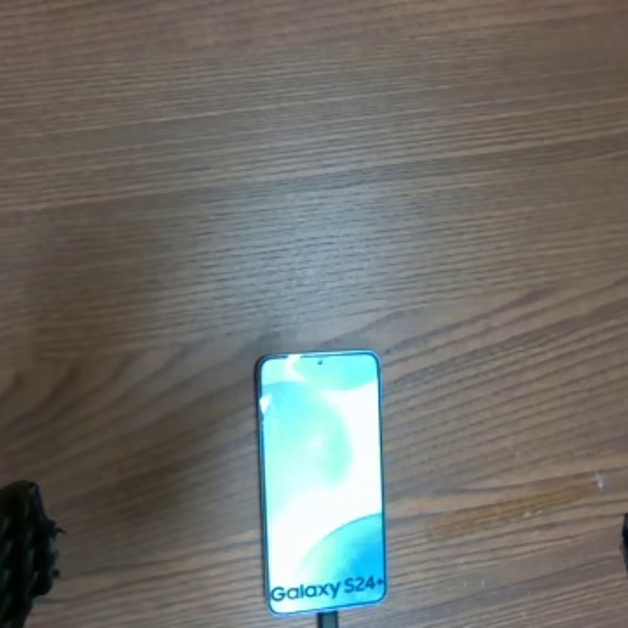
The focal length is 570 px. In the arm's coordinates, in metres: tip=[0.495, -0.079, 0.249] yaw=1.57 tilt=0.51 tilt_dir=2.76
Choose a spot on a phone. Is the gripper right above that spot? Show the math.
Phone: at (318, 393)
Going straight down, the gripper lands at: (235, 378)
Gap right in the image ≈ 0.049 m
Gap up in the image ≈ -0.009 m
Image right, in the arm's axes = (cos(yaw), sin(yaw)) = (cos(1.57), sin(1.57)) = (0.001, 1.000)
Image up, in the arm's axes = (-sin(yaw), cos(yaw)) = (-1.000, 0.001)
Move = gap right × image right + gap up × image up = 0.049 × (0.001, 1.000) + (-0.009) × (-1.000, 0.001) = (0.009, 0.049) m
New position = tip + move = (0.495, -0.079) + (0.009, 0.049) = (0.504, -0.030) m
Distance to move = √(0.009² + 0.049²) = 0.050 m
Lined up (within 0.02 m)? 0.050 ≥ 0.02, so no
